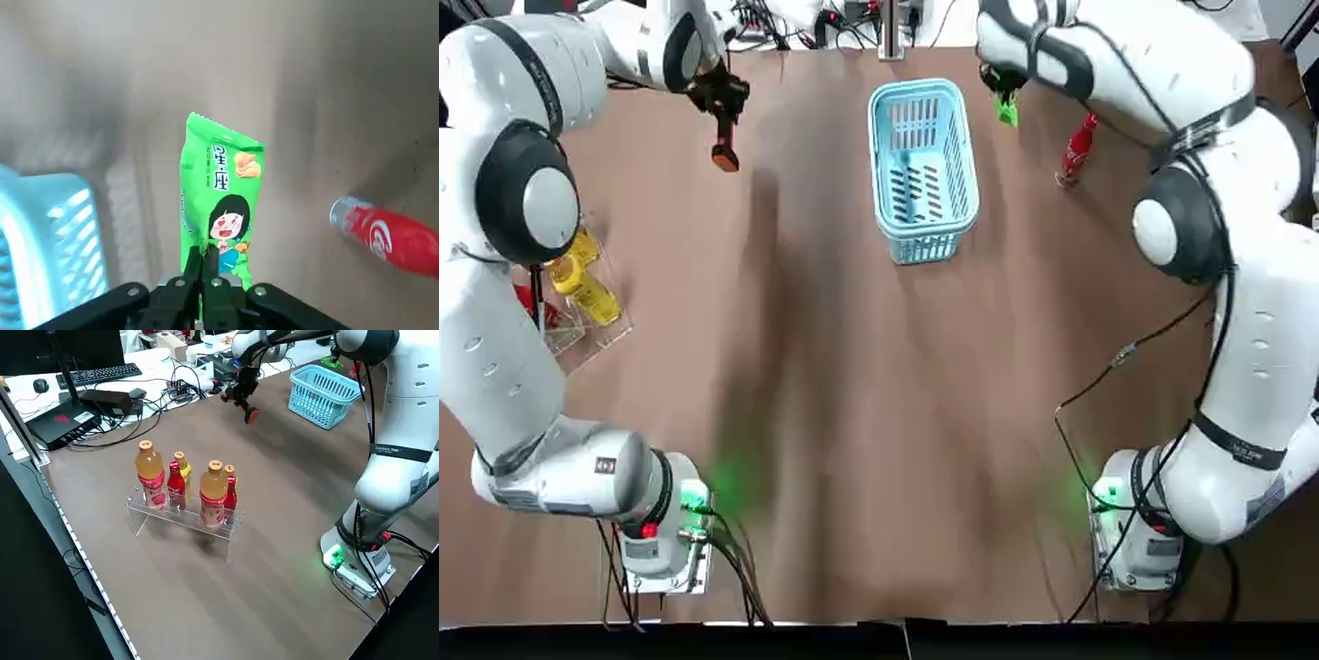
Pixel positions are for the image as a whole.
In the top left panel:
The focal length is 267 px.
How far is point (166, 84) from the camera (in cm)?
32.4
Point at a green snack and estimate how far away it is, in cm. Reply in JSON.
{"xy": [220, 199], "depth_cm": 14.6}
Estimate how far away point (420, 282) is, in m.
0.40
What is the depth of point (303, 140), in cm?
35.0
